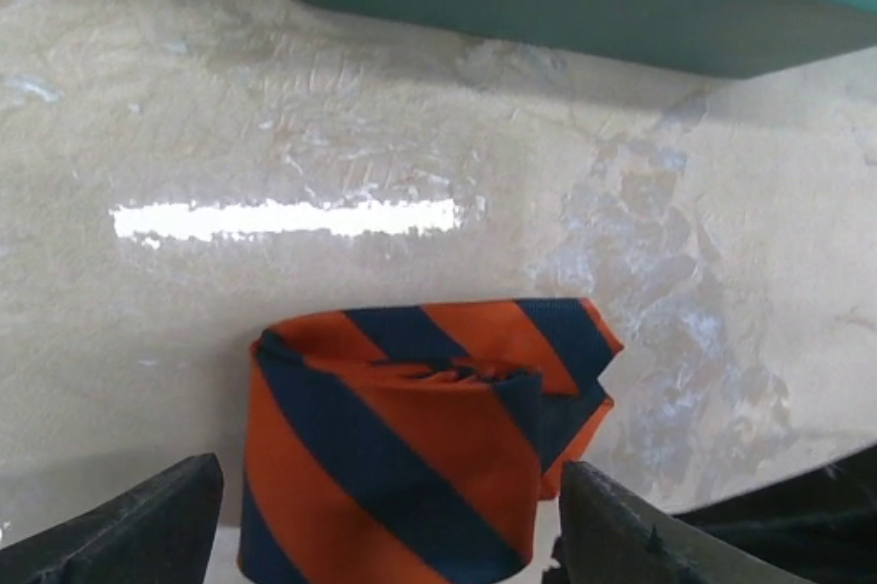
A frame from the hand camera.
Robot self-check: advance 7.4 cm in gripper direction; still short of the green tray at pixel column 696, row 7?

Yes.

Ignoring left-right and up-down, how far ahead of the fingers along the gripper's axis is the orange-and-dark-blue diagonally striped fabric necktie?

About 1.5 cm.

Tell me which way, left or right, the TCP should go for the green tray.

Right.

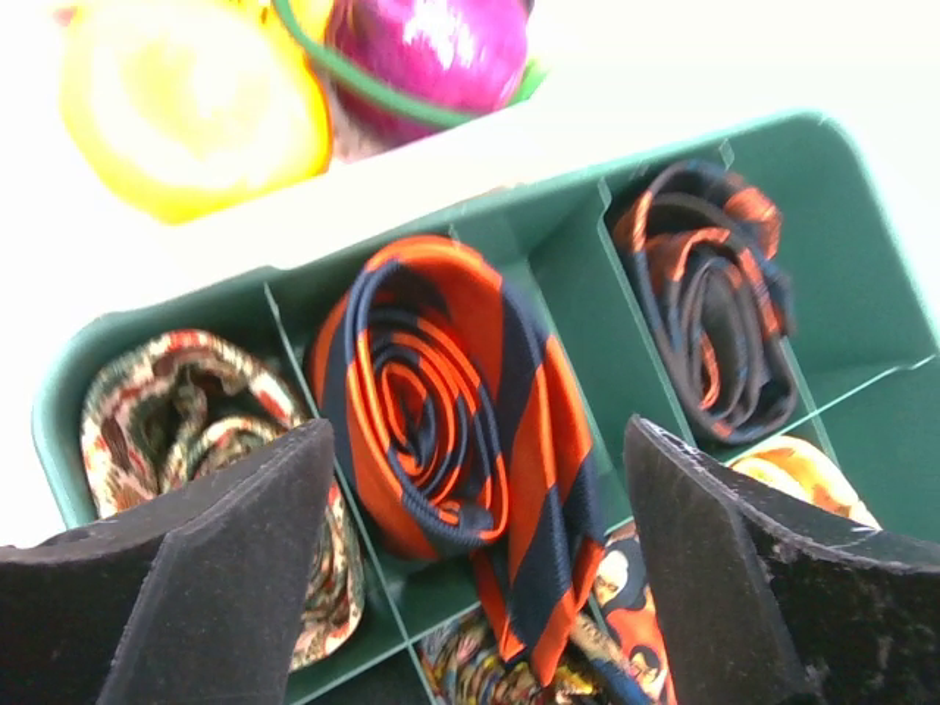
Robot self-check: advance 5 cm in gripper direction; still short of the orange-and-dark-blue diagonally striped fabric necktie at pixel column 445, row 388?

No.

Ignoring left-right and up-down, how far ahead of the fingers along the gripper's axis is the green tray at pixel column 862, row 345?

About 8.9 cm.

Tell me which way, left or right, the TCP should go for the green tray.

Right.

